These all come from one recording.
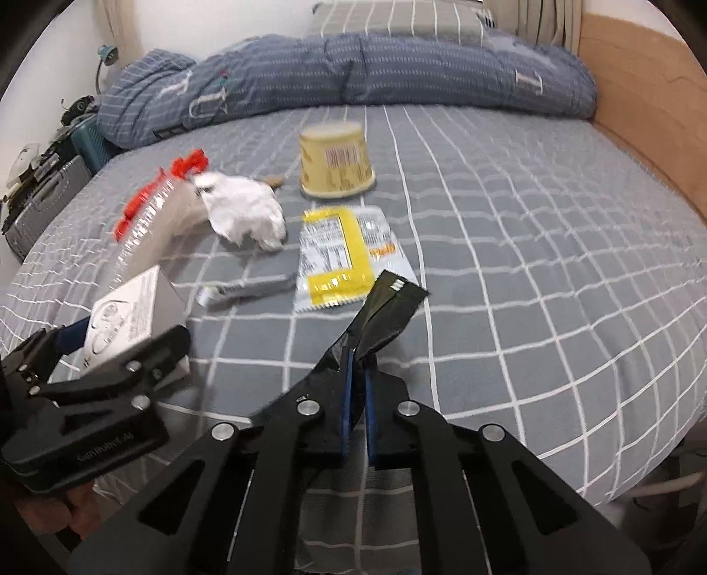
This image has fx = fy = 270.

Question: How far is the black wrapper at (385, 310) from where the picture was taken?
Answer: 11.5 centimetres

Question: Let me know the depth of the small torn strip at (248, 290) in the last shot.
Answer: 19.7 centimetres

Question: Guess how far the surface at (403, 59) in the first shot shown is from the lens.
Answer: 51.7 centimetres

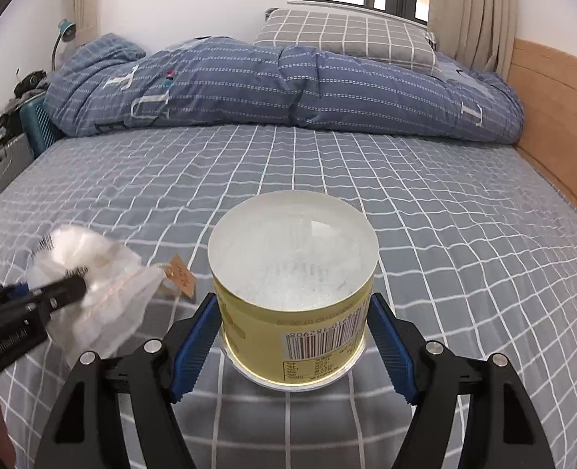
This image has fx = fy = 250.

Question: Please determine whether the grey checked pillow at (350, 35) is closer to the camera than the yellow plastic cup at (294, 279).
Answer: no

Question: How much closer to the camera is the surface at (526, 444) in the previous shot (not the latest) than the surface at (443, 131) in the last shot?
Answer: 49.0 centimetres

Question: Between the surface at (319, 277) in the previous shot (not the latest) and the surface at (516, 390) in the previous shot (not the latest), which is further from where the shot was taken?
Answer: the surface at (319, 277) in the previous shot (not the latest)

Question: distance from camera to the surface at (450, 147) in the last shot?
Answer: 62.2 centimetres

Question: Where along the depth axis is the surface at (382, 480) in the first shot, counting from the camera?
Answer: 11.6 centimetres

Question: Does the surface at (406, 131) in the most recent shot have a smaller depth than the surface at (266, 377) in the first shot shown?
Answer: no

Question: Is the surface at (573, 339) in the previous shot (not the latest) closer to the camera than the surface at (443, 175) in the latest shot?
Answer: yes

